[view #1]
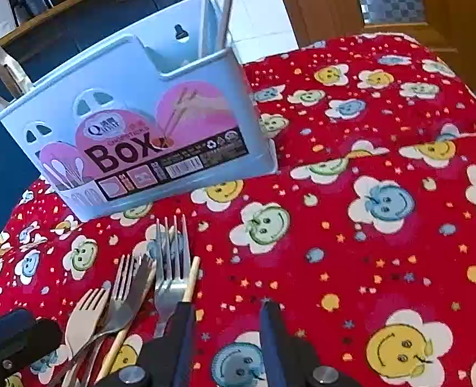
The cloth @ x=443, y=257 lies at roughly 5.6 inches from the camera.
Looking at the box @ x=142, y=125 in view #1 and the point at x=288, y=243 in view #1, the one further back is the box @ x=142, y=125 in view #1.
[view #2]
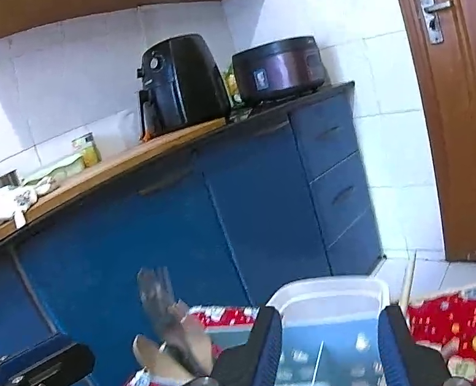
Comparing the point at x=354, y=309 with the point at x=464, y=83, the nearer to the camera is the point at x=354, y=309.
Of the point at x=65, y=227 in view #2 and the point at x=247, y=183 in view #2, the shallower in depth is the point at x=65, y=227 in view #2.
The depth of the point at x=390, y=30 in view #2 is 46.5 inches.
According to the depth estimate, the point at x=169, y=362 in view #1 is 3.2 inches from the camera.
